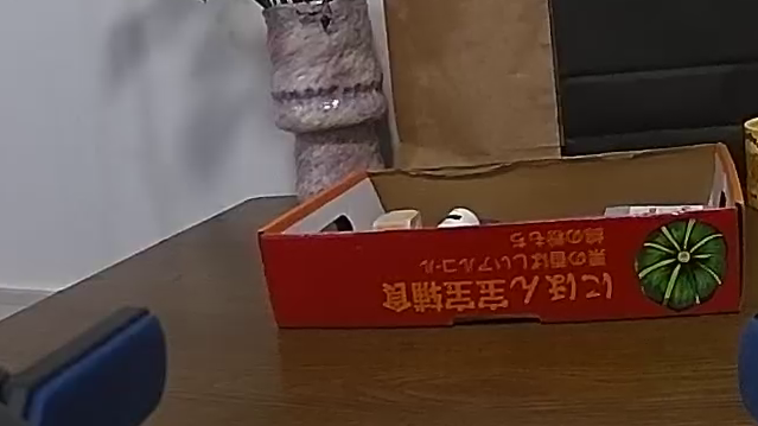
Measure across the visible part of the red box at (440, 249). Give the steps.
Real span ~ 32.5 cm
Edge pixels: (264, 263), (739, 227)
Span in the image = sqrt((739 - 264)**2 + (263 - 227)**2) = 476 px
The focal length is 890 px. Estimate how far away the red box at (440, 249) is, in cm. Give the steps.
Distance from the camera = focal length * real span / span in the image = 890 * 32.5 / 476 = 60.8 cm
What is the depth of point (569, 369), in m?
0.50
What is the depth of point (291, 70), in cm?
100.6
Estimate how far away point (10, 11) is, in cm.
127.4
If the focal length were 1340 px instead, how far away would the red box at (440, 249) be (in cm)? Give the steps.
Distance from the camera = focal length * real span / span in the image = 1340 * 32.5 / 476 = 91.5 cm
